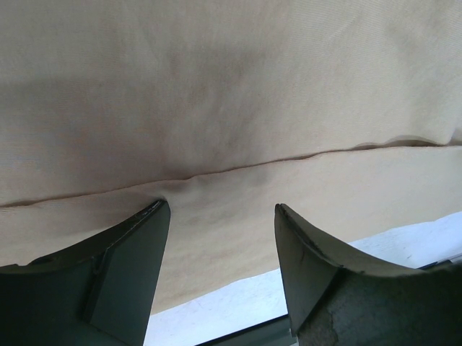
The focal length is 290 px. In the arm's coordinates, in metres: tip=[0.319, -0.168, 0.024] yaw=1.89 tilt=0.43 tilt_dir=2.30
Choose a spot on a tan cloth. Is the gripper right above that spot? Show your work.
Tan cloth: pixel (133, 99)
Where the gripper would land: (212, 193)
Offset right in the image ≈ -0.029 m
Offset up in the image ≈ 0.063 m
Image right, in the arm's axes = (cos(yaw), sin(yaw)) = (cos(1.89), sin(1.89)) = (-0.314, 0.949)
Image up, in the arm's axes = (-sin(yaw), cos(yaw)) = (-0.949, -0.314)
Move = offset right × image right + offset up × image up = -0.029 × (-0.314, 0.949) + 0.063 × (-0.949, -0.314) = (-0.051, -0.047) m
Goal = tip + move = (0.319, -0.168) + (-0.051, -0.047) = (0.268, -0.215) m
Length of the move = √((-0.051)² + (-0.047)²) = 0.069 m
Lined up (within 0.02 m)? 0.069 ≥ 0.02, so no
